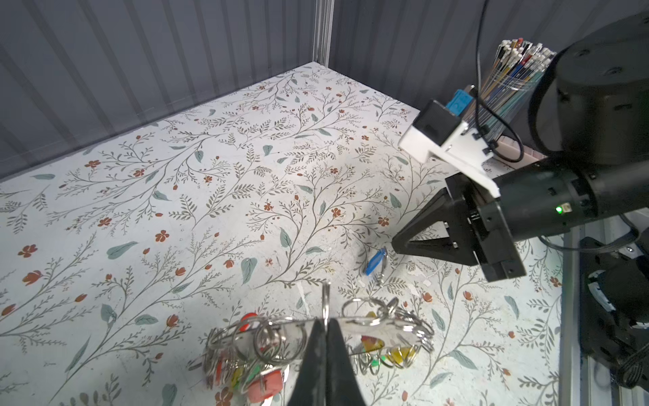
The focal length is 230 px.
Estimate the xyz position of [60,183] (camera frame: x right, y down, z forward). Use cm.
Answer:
(-39.2, -2.8, 33.7)

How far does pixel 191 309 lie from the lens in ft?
0.83

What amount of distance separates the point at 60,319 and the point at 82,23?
38.7 centimetres

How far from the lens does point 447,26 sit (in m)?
0.52

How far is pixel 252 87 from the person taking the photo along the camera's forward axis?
574 millimetres

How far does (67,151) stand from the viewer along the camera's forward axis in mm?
398

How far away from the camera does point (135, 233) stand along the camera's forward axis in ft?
0.99

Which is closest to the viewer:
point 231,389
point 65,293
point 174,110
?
point 231,389

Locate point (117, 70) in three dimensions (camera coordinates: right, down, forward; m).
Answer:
(-0.361, -0.215, 0.396)

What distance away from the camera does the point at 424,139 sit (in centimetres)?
19.5

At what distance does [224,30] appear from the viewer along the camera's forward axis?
1.629 feet

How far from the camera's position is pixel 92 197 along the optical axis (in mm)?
328

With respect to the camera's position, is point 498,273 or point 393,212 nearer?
point 498,273

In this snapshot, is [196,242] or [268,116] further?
[268,116]

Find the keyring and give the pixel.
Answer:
(379, 326)

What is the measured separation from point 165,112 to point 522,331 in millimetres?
703

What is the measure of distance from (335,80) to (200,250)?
0.56 metres

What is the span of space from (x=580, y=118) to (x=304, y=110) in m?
0.47
